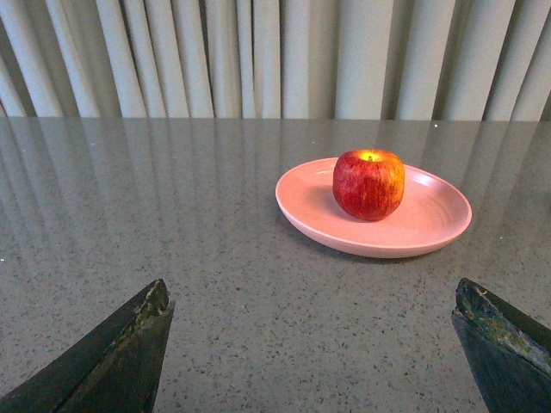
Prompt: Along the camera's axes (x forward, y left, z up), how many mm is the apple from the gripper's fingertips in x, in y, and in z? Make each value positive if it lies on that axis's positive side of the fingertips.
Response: 214, -76, 54

